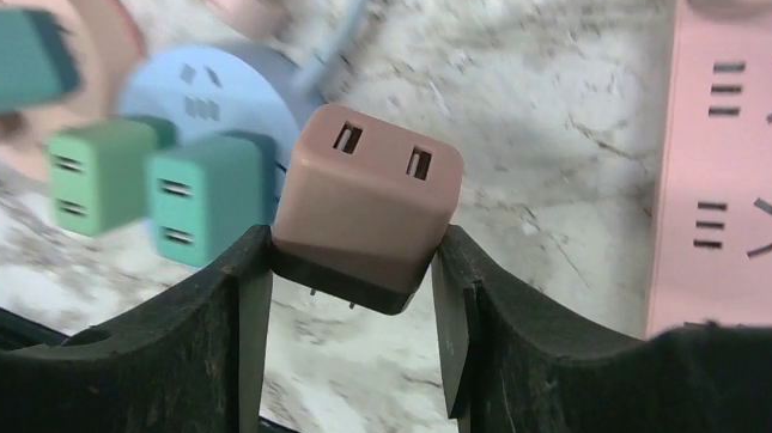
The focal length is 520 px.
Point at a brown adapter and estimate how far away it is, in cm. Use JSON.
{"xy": [371, 189], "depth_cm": 11.7}
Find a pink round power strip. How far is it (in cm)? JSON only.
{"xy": [103, 40], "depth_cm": 24.2}
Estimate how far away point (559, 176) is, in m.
0.20
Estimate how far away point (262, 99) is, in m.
0.21
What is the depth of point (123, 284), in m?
0.32
